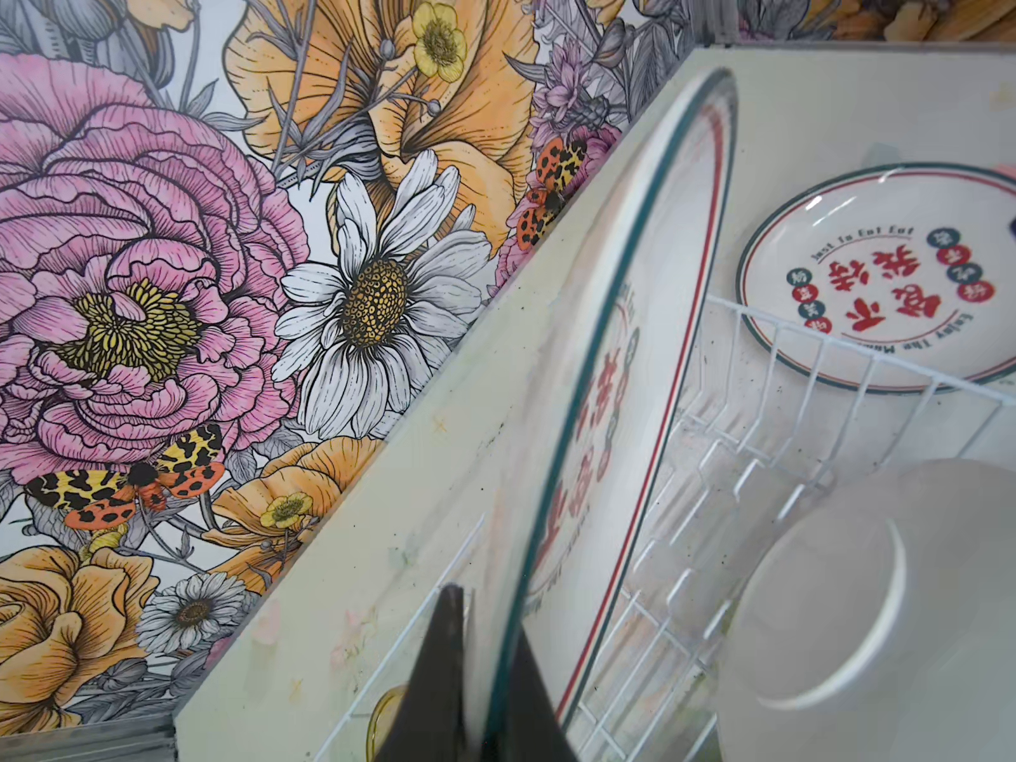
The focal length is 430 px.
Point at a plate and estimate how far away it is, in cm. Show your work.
Position in the image: (891, 260)
Endpoints: (889, 354), (953, 164)
Size in pixels = sqrt((953 - 889)^2 + (354 - 164)^2) = 200 px
True size ≈ 15.5 cm
Depth = focal length * true size / size in pixels = 430 * 15.5 / 200 = 33.3 cm
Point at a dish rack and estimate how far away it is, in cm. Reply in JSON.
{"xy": [773, 435], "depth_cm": 35.0}
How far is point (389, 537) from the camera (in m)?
0.513
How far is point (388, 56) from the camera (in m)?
0.394
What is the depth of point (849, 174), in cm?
38.0
